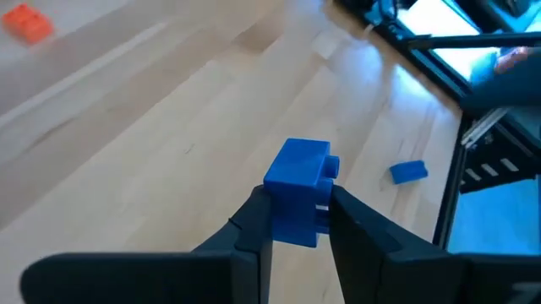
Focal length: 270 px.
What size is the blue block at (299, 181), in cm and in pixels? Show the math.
Physical size ~ 4.8 cm
Opposite edges: (289, 242), (307, 139)
Size in pixels = sqrt((307 - 289)**2 + (242 - 139)**2) = 105 px
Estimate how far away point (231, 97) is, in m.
0.413
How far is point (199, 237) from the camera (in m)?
0.321
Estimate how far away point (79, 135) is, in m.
0.311
